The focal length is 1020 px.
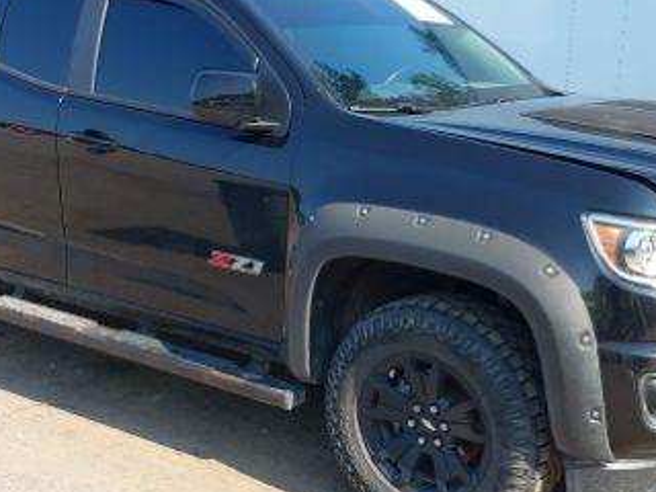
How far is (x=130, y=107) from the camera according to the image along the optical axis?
13.5 ft

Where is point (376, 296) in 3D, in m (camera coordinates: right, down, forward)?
(0.18, 0.19, 3.75)

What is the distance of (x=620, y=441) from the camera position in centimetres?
306

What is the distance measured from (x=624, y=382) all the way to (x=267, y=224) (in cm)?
139

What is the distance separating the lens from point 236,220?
12.4 ft

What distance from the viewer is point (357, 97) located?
12.3ft

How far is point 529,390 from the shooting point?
3.19 metres

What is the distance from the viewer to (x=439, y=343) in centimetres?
331

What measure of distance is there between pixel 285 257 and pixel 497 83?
139 cm

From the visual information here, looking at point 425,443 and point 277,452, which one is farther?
point 277,452

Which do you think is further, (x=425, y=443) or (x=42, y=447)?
(x=42, y=447)

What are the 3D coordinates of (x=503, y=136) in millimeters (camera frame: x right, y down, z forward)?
(578, -361, 3363)

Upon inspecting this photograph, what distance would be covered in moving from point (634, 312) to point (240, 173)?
1.52 meters

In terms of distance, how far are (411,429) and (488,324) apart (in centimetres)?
49

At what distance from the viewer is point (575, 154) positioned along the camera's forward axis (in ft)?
10.4

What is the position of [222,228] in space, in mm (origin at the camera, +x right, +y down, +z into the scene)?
(-397, -65, 3835)

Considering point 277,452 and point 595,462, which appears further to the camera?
point 277,452

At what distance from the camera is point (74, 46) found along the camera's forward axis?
4.39 metres

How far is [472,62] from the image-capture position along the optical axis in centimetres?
452

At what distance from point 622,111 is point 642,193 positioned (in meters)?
0.97

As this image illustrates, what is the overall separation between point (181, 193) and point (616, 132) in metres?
1.62
